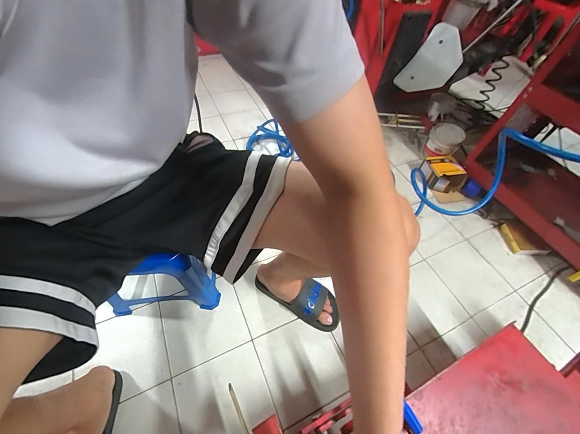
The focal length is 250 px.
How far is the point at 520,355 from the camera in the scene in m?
0.49

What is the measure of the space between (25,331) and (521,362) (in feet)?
2.56

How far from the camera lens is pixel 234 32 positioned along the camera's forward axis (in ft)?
0.56

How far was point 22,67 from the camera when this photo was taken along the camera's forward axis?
160 millimetres

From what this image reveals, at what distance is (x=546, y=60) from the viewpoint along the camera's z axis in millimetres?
688

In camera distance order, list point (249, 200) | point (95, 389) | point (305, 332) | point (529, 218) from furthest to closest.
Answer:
1. point (529, 218)
2. point (305, 332)
3. point (95, 389)
4. point (249, 200)

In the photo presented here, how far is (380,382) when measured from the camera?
0.21m

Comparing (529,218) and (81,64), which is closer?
(81,64)

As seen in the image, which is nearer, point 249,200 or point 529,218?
point 249,200

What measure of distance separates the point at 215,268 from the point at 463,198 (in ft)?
3.24

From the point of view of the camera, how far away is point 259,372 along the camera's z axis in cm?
61.2

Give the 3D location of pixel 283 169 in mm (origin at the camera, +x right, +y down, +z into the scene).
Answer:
(-9, -66, 345)

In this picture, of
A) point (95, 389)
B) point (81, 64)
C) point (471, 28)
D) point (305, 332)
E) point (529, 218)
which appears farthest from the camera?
point (471, 28)

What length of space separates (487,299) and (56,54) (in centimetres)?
98.9

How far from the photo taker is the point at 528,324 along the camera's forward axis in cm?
70.8

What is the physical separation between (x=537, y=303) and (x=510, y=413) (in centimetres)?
45.1

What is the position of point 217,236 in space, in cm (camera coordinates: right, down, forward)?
(-11.1, 3.1, 38.7)

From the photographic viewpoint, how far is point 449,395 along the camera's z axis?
1.490ft

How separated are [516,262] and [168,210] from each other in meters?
1.03

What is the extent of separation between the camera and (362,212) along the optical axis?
0.23 m

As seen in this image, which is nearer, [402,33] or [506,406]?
[506,406]

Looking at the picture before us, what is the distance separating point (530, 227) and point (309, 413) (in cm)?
91.1

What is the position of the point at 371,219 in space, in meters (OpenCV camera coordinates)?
(0.073, 0.002, 0.228)
